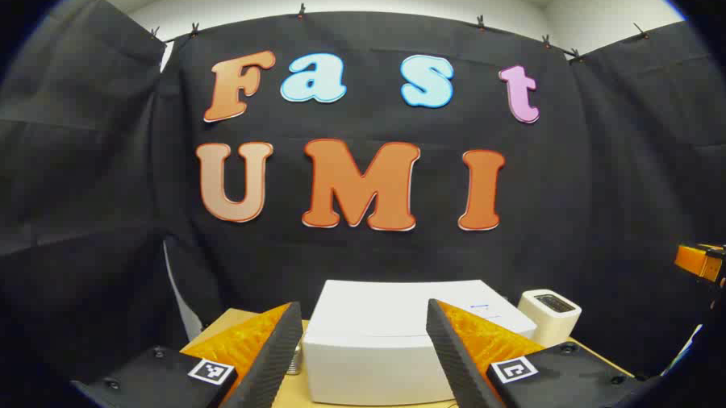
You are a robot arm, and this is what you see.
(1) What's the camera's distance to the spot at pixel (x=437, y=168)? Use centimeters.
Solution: 78.9 centimeters.
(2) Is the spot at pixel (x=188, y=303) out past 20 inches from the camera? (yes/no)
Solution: Yes.
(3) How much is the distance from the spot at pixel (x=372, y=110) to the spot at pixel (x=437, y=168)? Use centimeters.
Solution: 29.8 centimeters.
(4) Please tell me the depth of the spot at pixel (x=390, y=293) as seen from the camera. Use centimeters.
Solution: 51.2 centimeters.
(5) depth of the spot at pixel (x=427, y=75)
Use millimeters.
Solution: 768 millimeters.
